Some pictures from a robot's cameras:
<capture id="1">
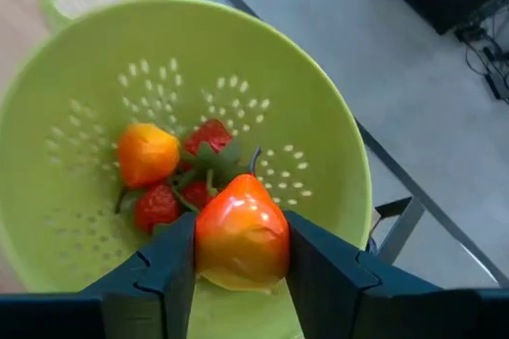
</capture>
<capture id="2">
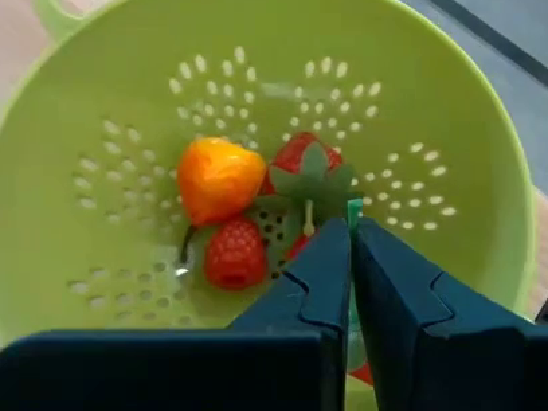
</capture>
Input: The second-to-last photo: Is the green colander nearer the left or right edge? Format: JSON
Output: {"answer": "left"}
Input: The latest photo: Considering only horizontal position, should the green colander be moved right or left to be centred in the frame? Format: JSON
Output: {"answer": "left"}
